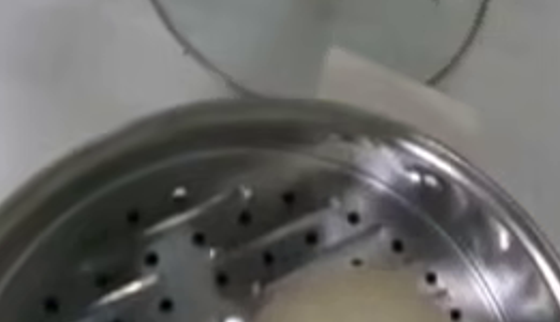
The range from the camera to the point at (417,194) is 0.316 m.
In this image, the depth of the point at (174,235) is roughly 0.336 m.
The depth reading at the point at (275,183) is 0.330 m.
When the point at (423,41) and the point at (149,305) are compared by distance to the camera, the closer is the point at (149,305).
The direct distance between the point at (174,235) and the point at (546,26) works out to 0.381 m.
